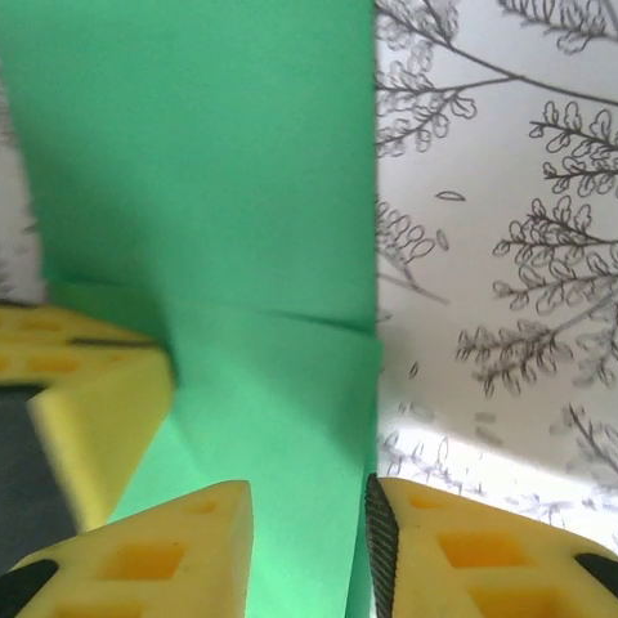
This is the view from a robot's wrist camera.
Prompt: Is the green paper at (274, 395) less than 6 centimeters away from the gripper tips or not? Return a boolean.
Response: True

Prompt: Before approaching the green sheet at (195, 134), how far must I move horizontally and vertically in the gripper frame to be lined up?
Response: Left: 2.4 centimeters and up: 6.0 centimeters

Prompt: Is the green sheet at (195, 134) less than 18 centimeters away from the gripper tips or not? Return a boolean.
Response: True

